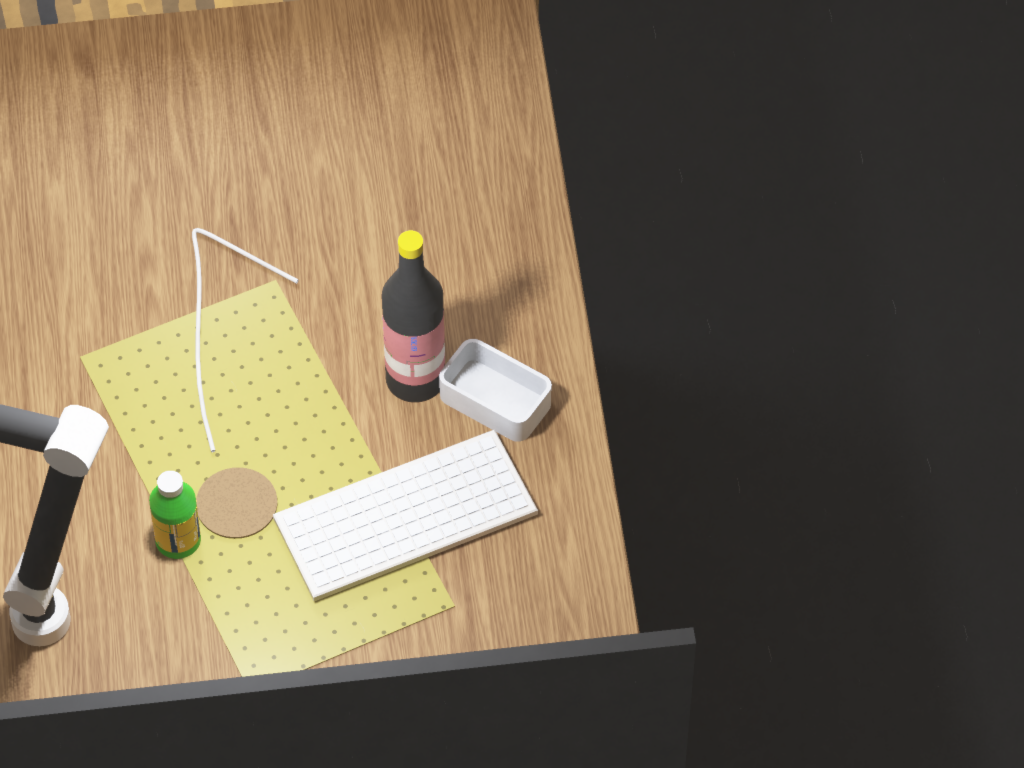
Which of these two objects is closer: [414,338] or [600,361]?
[414,338]

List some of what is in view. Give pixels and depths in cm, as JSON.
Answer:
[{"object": "keyboard", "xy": [404, 515], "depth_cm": 462.3}]

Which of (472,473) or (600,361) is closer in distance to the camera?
(472,473)

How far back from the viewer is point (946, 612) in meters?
5.63

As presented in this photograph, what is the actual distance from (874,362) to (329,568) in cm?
153.8

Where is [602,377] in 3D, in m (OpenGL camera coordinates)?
(0.142, 0.010, -5.860)

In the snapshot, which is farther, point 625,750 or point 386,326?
point 386,326

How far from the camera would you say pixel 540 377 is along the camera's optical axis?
15.434 feet

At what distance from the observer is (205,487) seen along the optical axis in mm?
4660

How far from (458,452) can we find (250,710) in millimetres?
717

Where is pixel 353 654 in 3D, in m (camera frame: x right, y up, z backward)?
(-0.192, -0.328, -4.538)

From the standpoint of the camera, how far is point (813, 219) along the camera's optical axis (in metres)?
6.03

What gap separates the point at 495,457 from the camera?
4670mm

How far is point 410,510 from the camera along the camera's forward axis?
462.7 centimetres

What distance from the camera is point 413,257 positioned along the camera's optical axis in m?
4.51

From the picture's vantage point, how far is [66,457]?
4133mm

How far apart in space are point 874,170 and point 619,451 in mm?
685

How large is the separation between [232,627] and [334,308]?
48.4cm
